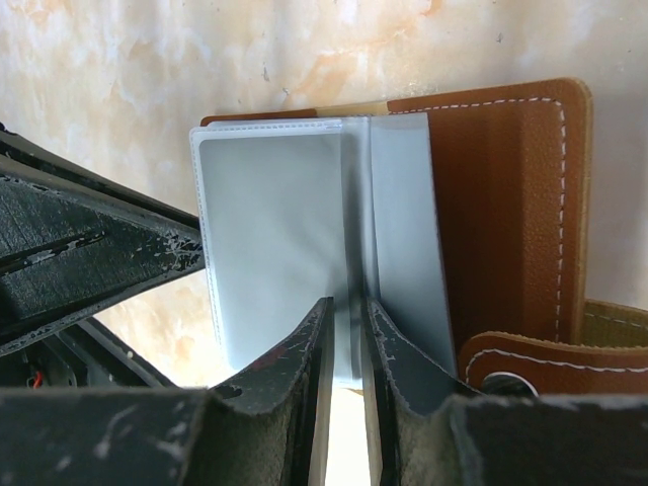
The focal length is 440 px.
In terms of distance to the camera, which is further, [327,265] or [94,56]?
[94,56]

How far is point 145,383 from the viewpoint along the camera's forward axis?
311 millimetres

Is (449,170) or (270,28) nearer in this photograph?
(449,170)

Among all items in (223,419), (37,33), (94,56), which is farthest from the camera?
(37,33)

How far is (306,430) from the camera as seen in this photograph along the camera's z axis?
0.225 feet

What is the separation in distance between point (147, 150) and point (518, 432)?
0.231 meters

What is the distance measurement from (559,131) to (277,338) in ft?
0.373

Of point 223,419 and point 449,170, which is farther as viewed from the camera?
point 449,170

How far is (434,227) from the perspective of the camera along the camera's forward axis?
0.121 m

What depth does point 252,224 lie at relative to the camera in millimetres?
153

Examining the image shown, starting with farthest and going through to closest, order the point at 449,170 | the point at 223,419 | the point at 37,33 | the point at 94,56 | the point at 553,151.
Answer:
the point at 37,33 > the point at 94,56 > the point at 449,170 > the point at 553,151 > the point at 223,419

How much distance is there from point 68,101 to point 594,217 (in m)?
0.289

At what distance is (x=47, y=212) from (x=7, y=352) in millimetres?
47

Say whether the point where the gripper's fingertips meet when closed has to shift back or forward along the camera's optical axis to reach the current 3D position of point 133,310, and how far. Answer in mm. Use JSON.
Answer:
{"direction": "forward", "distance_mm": 130}

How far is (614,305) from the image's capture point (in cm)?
10.2

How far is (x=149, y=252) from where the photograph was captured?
0.514 ft

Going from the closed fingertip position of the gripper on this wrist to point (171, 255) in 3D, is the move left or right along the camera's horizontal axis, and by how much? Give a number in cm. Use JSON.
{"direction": "left", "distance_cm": 6.2}

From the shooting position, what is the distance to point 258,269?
0.513ft

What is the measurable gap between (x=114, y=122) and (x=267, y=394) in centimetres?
21.8

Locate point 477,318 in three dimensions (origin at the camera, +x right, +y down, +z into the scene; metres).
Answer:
(0.044, 0.022, 0.121)

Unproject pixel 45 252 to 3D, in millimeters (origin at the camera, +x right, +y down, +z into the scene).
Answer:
(-89, 3, 146)

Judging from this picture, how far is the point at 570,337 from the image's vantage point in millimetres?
103

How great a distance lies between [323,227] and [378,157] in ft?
0.097

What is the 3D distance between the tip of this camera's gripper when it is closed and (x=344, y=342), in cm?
1.4

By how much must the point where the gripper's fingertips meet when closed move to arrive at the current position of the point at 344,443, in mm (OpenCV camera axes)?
(0, 62, 31)

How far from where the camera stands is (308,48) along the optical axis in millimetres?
150

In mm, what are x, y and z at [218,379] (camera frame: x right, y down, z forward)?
(-55, 71, 233)
